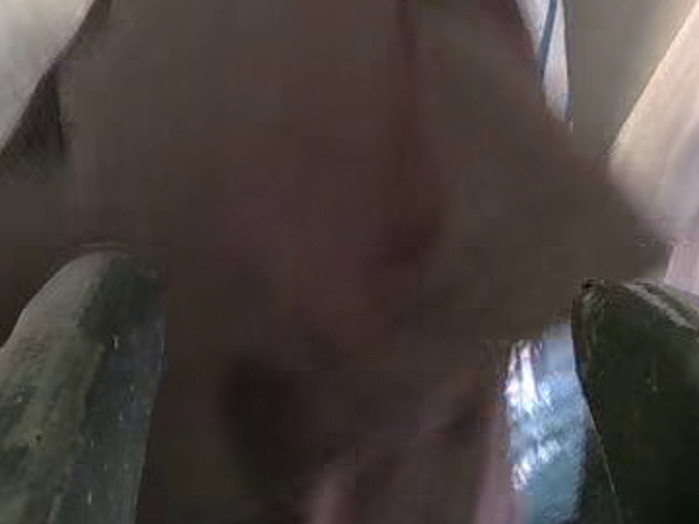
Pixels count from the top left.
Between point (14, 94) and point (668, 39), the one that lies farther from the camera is point (668, 39).
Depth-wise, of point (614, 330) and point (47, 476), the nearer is point (47, 476).
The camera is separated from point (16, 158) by 0.254 meters.
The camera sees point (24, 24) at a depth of 0.237 meters.
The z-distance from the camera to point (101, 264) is 0.088 meters.
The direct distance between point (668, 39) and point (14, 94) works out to 0.454 meters.
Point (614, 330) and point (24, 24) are 0.213 meters apart.
